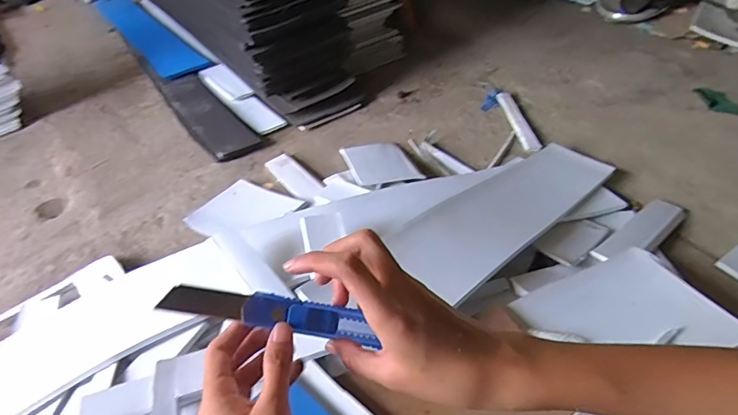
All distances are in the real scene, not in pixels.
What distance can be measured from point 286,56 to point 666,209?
0.997m

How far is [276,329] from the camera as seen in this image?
29.1cm

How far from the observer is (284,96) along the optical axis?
1.339 metres

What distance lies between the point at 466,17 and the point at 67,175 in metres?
1.631

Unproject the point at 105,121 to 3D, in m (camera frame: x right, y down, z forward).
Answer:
(-0.825, -0.269, 1.472)

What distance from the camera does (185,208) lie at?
113.4 cm

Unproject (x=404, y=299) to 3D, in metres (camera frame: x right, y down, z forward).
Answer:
(0.020, 0.053, 0.270)

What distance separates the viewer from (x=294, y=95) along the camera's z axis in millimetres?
1329

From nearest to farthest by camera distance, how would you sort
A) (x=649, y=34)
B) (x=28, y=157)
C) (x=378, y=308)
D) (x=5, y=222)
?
(x=378, y=308)
(x=5, y=222)
(x=28, y=157)
(x=649, y=34)

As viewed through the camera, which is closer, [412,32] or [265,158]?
[265,158]

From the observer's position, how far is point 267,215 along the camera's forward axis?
1025mm

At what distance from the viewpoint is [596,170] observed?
41.54 inches

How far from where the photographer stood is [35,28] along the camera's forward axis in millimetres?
2177

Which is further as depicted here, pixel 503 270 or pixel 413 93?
pixel 413 93

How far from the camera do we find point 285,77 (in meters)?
1.296

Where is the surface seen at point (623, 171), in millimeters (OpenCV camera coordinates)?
(614, -86, 1132)

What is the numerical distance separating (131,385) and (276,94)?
866mm

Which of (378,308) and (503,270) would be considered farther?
(503,270)

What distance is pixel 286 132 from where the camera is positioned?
131.8 centimetres

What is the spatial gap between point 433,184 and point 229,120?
65.2cm

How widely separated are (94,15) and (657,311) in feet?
8.555

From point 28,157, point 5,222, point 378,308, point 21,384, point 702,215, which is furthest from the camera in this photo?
point 28,157

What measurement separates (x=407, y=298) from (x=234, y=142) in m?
1.104
